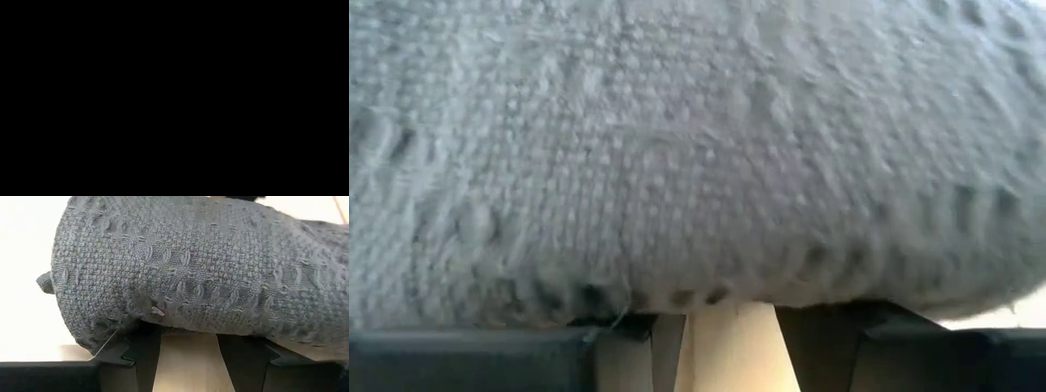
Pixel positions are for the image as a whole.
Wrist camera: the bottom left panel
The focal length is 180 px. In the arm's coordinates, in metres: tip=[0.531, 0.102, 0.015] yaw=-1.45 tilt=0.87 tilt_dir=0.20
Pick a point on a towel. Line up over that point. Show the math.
Towel: pixel (196, 277)
Spot straight below the gripper: (191, 324)
Gap right in the picture ≈ 0.002 m
Gap up in the picture ≈ 0.003 m
Picture right, in the arm's axes = (cos(yaw), sin(yaw)) = (cos(-1.45), sin(-1.45)) = (0.121, -0.993)
Picture up, in the arm's axes = (-sin(yaw), cos(yaw)) = (0.993, 0.121)
Move = gap right × picture right + gap up × picture up = 0.002 × (0.121, -0.993) + 0.003 × (0.993, 0.121) = (0.003, -0.002) m
Target = tip + move = (0.531, 0.102) + (0.003, -0.002) = (0.534, 0.100) m
Length of the move = √(0.003² + (-0.002)²) = 0.004 m
Lined up already (within 0.02 m)? 0.004 < 0.02, so yes
